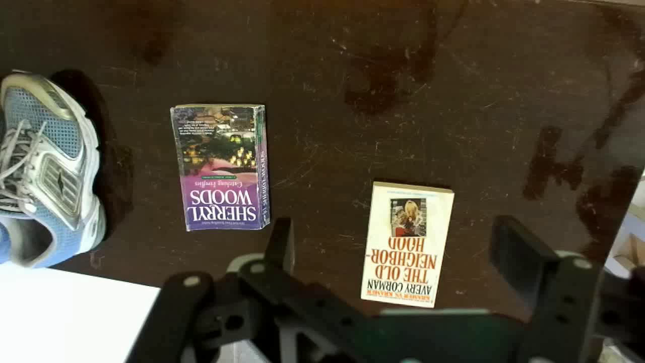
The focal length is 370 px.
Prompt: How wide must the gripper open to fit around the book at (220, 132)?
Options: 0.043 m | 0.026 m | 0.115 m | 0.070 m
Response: 0.115 m

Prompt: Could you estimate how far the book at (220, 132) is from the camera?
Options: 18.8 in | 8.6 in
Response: 18.8 in

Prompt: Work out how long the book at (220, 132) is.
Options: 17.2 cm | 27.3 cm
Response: 17.2 cm

